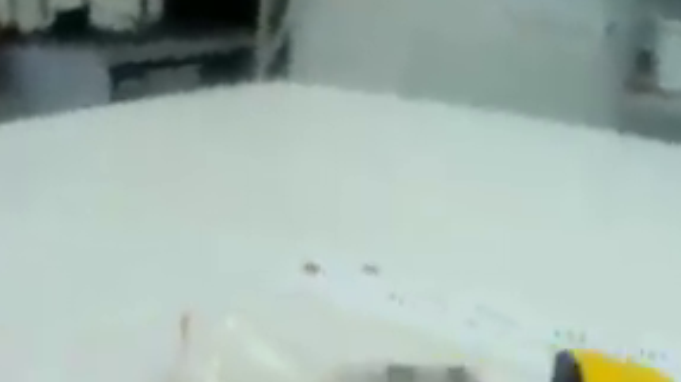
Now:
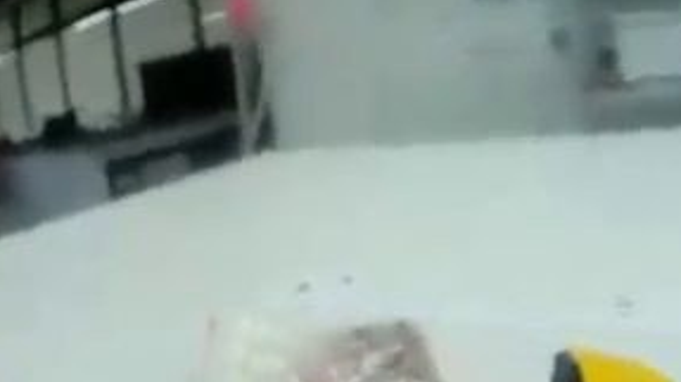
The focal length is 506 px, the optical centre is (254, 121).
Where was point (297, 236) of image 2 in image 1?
[307, 189]
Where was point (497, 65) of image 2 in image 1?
[532, 42]
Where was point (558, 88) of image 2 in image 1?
[597, 81]
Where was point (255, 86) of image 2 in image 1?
[278, 11]
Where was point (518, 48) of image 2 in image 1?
[557, 30]
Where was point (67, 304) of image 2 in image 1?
[1, 231]
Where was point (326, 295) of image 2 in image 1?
[337, 287]
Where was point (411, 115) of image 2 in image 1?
[435, 73]
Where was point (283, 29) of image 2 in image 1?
out of view
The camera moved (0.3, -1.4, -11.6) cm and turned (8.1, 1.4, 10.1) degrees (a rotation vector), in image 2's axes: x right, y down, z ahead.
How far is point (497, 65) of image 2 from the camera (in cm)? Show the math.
In image 1: (532, 42)
Lens distortion: too large to triangulate
Depth ≈ 260.7 cm
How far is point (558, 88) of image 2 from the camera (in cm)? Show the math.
In image 1: (597, 81)
Lens distortion: too large to triangulate
Depth ≈ 240.2 cm
